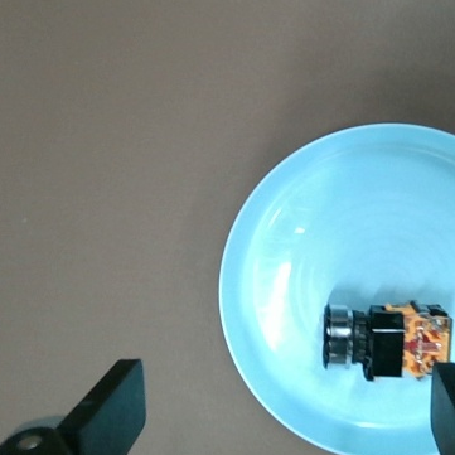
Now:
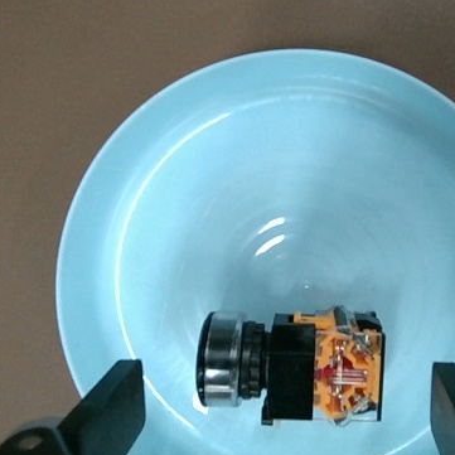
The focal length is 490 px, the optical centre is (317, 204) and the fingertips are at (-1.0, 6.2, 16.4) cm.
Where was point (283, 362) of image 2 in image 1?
[383, 337]
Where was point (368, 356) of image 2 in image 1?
[440, 333]
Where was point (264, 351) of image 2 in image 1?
[368, 329]
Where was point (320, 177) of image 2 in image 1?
[398, 208]
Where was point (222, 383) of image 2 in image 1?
[341, 352]
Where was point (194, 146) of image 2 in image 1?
[309, 188]
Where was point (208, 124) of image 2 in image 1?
[320, 173]
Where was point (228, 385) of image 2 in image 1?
[345, 353]
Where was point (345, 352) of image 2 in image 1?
[424, 330]
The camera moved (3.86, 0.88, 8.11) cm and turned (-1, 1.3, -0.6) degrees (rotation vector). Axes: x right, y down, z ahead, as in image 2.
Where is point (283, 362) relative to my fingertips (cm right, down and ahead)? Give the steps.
Match in image 1: (383, 337)
Lens distortion: small
Corrected for the turn = (383, 337) rotated by (1, -1.3, 0.6) degrees = (370, 328)
Disparity in x = 370 - 283 = 87 px
Pixels from centre = 370 - 317 = 53 px
Depth = (focal length * move right - pixels from centre * move ahead) / disparity = (490 * 3.86 - 53 * 8.11) / 87 = (1891.4 - 429.83) / 87 = 1461.57 / 87 = 16.8 cm
Right of the camera = (x - centre x) * depth / focal length = (283 - 317) * 16.8 / 490 = -1.2 cm
Down from the camera = (y - centre y) * depth / focal length = (362 - 204) * 16.8 / 490 = 5.4 cm
Offset = (right, down, depth) - fingertips = (-1.2, 5.4, 16.8) - (-1.0, 6.2, 16.4) = (-0.2, -0.8, 0.4) cm
Between the fingers? yes
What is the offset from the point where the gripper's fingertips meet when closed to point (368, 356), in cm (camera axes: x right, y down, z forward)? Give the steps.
Match in image 1: (440, 333)
Lens distortion: small
Corrected for the turn = (440, 333) rotated by (1, -1.3, 0.6) degrees = (426, 324)
Disparity in x = 426 - 368 = 58 px
Pixels from centre = 426 - 317 = 109 px
Depth = (focal length * move right - pixels from centre * move ahead) / disparity = (490 * 3.86 - 109 * 8.11) / 58 = (1891.4 - 883.99) / 58 = 1007.41 / 58 = 17.4 cm
Right of the camera = (x - centre x) * depth / focal length = (368 - 317) * 17.4 / 490 = 1.8 cm
Down from the camera = (y - centre y) * depth / focal length = (356 - 204) * 17.4 / 490 = 5.4 cm
Offset = (right, down, depth) - fingertips = (1.8, 5.4, 17.4) - (-1.0, 6.2, 16.4) = (2.8, -0.8, 1.0) cm
Between the fingers? maybe
